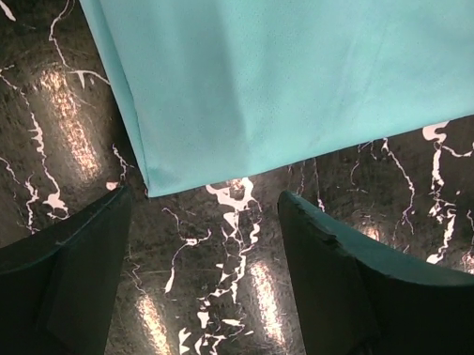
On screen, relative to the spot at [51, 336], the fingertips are higher.
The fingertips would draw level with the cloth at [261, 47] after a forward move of 6.2 cm.
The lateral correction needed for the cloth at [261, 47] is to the right.
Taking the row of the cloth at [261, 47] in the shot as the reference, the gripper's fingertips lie below it.
